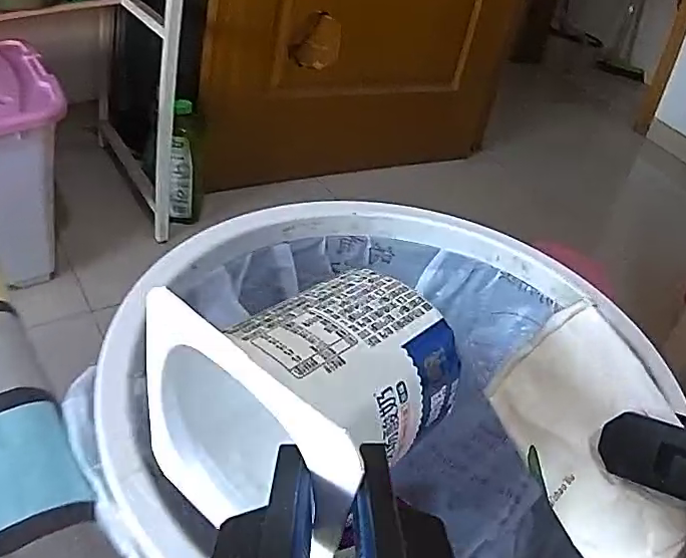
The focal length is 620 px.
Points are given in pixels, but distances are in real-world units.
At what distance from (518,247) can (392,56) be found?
1.094m

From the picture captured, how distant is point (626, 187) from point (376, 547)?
2.012 m

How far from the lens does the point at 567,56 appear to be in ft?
9.589

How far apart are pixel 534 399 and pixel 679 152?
2507 mm

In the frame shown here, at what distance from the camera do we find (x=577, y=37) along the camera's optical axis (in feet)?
9.515

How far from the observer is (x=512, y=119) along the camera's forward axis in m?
2.060

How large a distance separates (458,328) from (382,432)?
0.716 feet

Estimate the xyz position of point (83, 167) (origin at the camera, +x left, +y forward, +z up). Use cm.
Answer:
(56.7, 125.4, 24.8)

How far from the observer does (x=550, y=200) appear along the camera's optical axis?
5.298 ft

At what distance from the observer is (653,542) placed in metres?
0.156

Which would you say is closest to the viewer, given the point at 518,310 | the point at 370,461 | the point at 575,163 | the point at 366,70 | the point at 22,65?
the point at 370,461

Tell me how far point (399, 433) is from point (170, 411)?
5.7 centimetres

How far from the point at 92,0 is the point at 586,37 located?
2727 millimetres

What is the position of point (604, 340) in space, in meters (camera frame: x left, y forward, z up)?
(-0.082, 0.180, -0.019)

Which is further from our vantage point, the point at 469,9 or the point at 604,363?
the point at 469,9

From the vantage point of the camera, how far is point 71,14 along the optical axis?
1067mm

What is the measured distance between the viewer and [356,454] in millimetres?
110

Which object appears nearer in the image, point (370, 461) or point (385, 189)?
point (370, 461)

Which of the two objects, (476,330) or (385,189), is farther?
(385,189)

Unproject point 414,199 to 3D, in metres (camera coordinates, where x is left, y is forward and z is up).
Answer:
(-0.168, 1.434, 0.187)

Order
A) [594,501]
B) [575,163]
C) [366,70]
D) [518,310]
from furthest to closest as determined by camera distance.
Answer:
[575,163], [366,70], [518,310], [594,501]

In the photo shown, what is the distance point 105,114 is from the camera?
1305mm

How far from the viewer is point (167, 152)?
100.3 centimetres
